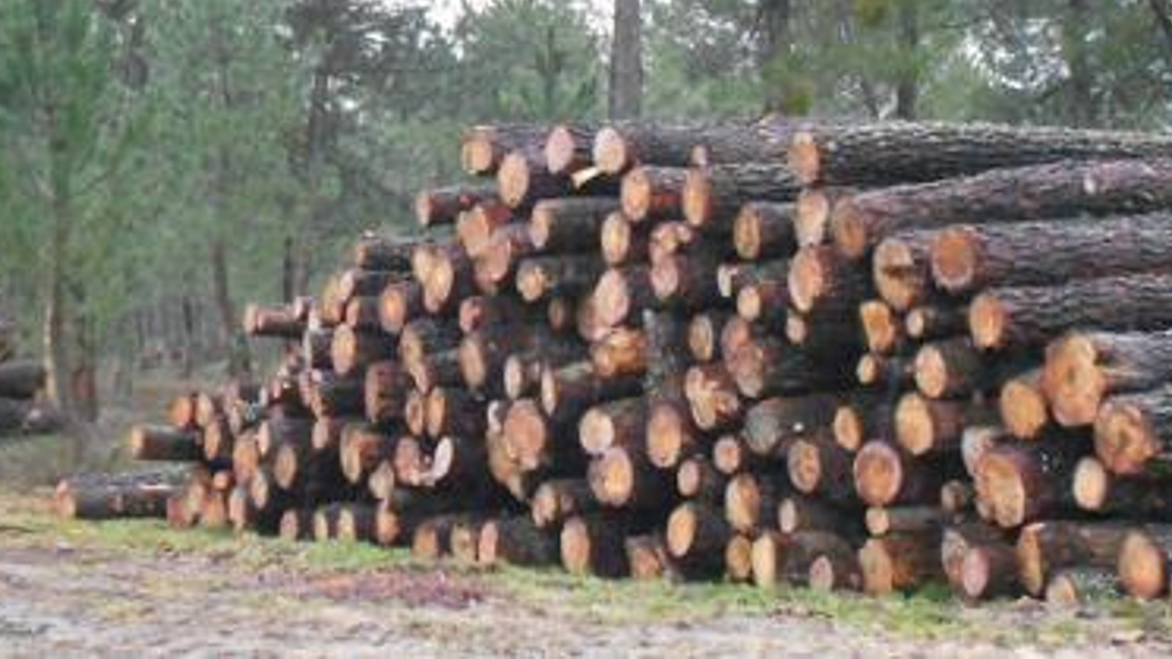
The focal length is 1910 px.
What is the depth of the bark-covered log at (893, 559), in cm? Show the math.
Edge pixels: (857, 562), (939, 562)
Physical size ≈ 32.4 cm
Size in pixels = 939 - 857 = 82 px
Depth = focal length · physical size / size in pixels = 1910 · 32.4 / 82 = 754.7 cm
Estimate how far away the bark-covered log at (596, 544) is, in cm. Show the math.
Edge pixels: (558, 544), (625, 544)
Physical size ≈ 31.0 cm
Size in pixels = 625 - 558 = 67 px
Depth = focal length · physical size / size in pixels = 1910 · 31.0 / 67 = 883.7 cm
